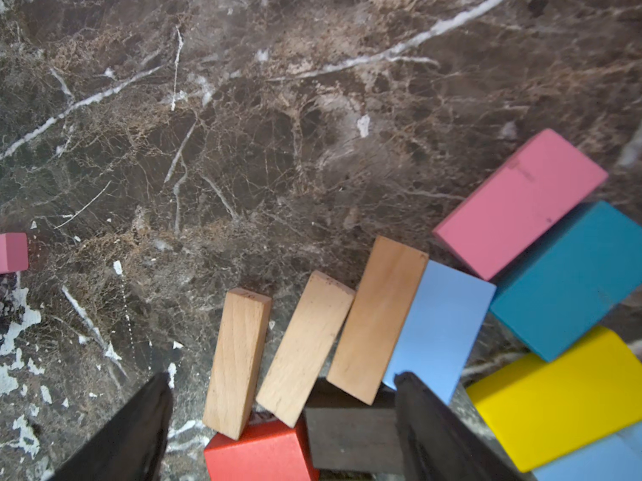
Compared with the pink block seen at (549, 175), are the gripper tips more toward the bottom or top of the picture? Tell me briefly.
The gripper tips are closer to the bottom edge than the pink block seen at (549, 175).
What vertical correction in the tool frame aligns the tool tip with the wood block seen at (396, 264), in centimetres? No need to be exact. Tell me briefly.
Approximately 1 centimetre up.
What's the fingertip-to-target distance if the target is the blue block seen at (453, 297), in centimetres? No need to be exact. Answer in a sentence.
It measures 9 centimetres.
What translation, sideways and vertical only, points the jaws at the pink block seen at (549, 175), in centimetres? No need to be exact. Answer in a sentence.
The offset is 11 centimetres right and 5 centimetres up.
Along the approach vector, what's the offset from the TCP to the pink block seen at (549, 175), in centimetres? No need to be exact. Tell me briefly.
6 centimetres from the fingertips.
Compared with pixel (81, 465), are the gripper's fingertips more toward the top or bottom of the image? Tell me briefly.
The gripper's fingertips are nearer the top of the image than pixel (81, 465).
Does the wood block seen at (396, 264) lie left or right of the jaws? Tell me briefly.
Should be right.
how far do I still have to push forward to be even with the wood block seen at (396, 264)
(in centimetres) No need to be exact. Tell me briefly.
6 centimetres.
